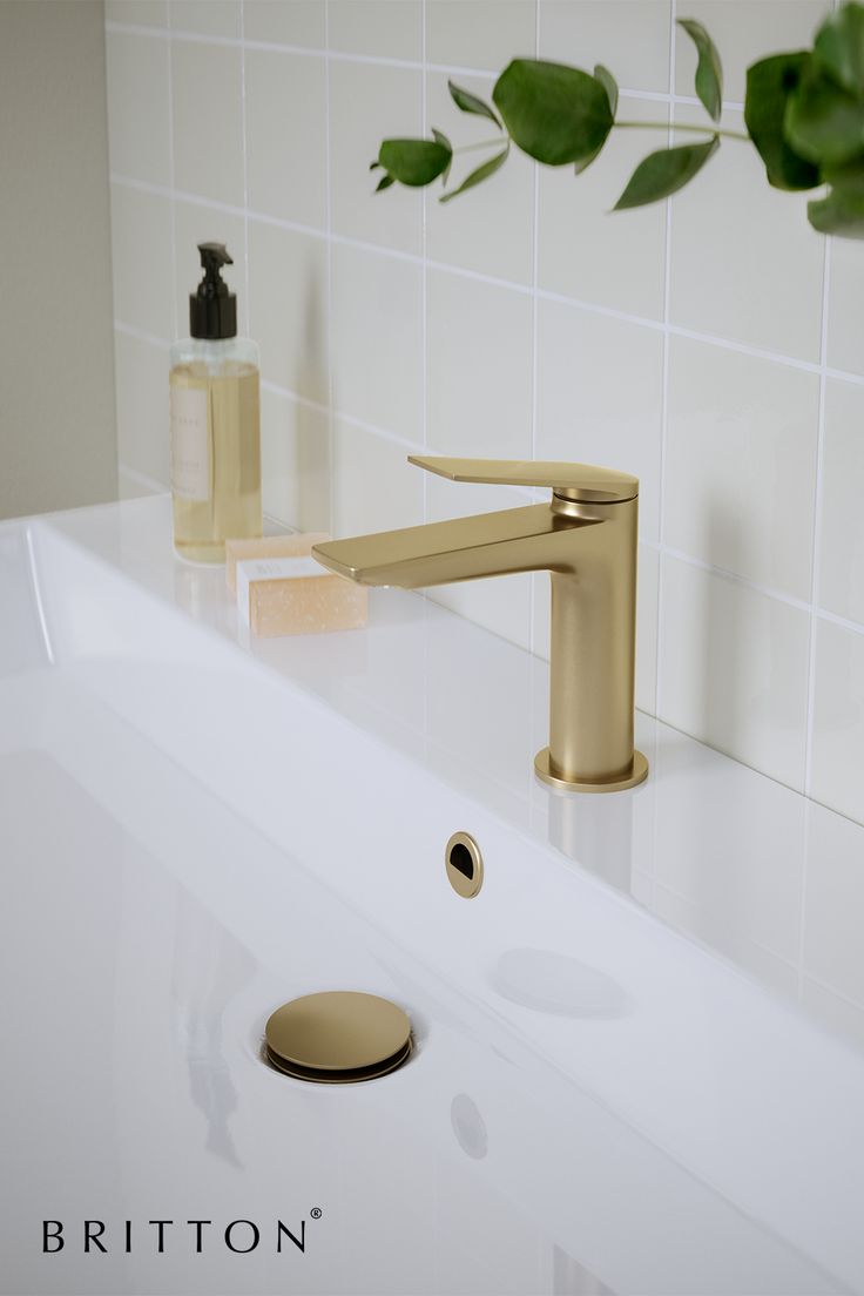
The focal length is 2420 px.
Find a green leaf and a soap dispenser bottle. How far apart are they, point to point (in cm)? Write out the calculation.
Green leaf: pixel (771, 120), depth ~ 83.2 cm
Soap dispenser bottle: pixel (214, 424), depth ~ 139.4 cm
Offset in the image plane ~ 24.8 cm
Depth offset = 139.4 - 83.2 = 56.2 cm
Total distance = sqrt(offset in the image plane**2 + depth offset**2) = sqrt(24.8**2 + 56.2**2) = 61.4 cm
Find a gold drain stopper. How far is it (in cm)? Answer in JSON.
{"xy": [338, 1037], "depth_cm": 109.8}
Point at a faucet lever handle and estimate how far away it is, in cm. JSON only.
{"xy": [538, 476], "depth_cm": 110.2}
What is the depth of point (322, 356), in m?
1.45
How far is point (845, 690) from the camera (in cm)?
111.1
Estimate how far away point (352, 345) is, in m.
1.42
